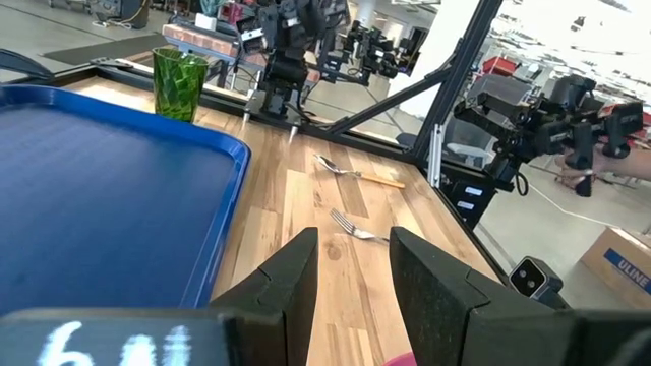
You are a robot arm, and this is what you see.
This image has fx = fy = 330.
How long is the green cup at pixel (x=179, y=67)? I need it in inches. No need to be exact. 4 inches
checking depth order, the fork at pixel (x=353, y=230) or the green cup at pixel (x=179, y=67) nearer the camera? the fork
